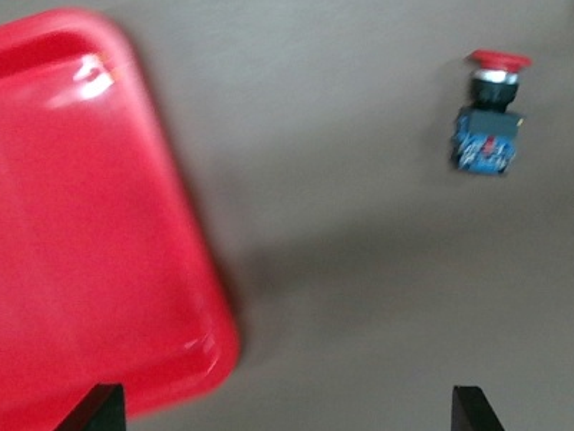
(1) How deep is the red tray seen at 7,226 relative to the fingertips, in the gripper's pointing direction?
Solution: 21 cm ahead.
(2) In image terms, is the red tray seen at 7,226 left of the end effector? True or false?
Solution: True
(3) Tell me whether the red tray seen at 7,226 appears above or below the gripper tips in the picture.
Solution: The red tray seen at 7,226 appears above the gripper tips in the picture.
